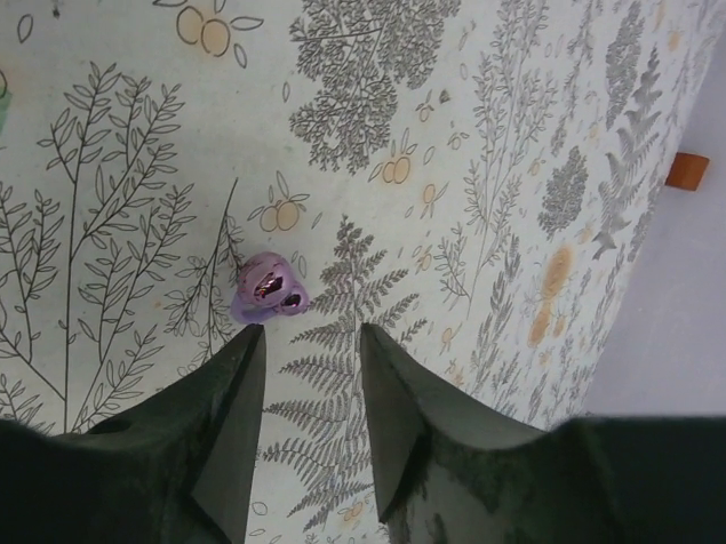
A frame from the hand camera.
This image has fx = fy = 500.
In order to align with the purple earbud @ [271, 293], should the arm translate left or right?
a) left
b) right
a) left

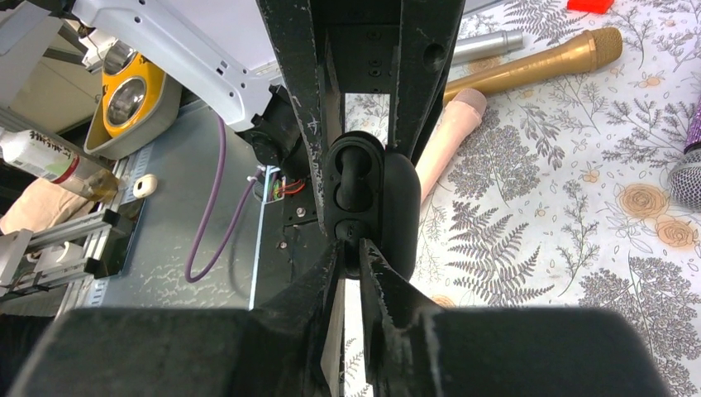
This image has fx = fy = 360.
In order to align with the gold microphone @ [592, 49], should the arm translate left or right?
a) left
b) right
b) right

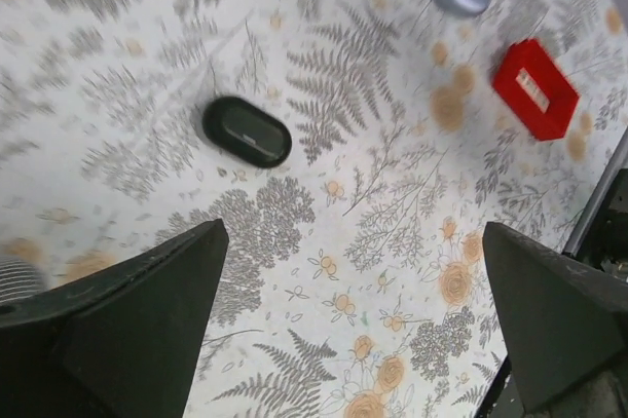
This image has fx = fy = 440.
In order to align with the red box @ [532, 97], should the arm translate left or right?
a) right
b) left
a) right

